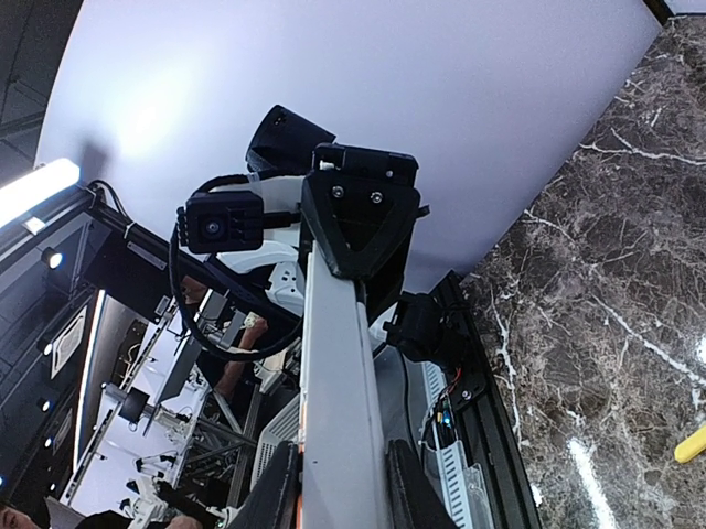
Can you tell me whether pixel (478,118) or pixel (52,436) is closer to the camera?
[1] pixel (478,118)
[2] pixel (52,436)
[1]

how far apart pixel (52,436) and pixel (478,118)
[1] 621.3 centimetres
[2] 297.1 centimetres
[1]

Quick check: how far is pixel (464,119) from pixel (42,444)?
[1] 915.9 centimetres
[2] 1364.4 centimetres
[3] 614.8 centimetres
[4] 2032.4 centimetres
[3]

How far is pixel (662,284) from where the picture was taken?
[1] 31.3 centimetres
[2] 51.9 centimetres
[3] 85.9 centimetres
[1]

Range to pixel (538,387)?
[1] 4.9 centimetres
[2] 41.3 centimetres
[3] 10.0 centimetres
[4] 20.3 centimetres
[2]

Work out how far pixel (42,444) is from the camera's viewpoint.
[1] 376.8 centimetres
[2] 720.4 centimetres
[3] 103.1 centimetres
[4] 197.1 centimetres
[1]

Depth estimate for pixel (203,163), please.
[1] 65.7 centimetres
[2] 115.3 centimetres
[1]

